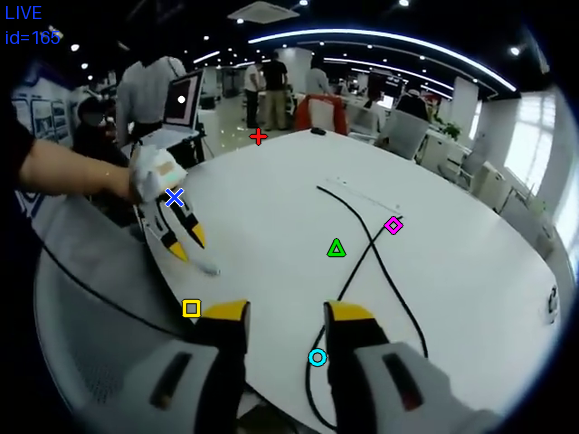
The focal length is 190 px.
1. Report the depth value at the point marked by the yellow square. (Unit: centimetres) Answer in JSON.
{"result_cm": 28.1}
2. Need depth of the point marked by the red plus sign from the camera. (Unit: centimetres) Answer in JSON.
{"result_cm": 336.1}
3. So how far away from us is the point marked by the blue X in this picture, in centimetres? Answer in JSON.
{"result_cm": 27.3}
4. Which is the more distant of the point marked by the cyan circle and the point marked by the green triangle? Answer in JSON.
{"result": "point marked by the green triangle"}
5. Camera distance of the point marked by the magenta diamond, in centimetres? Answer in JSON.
{"result_cm": 47.4}
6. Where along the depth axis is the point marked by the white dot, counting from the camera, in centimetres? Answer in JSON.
{"result_cm": 55.8}
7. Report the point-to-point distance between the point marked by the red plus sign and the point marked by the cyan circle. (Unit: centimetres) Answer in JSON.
{"result_cm": 366.0}
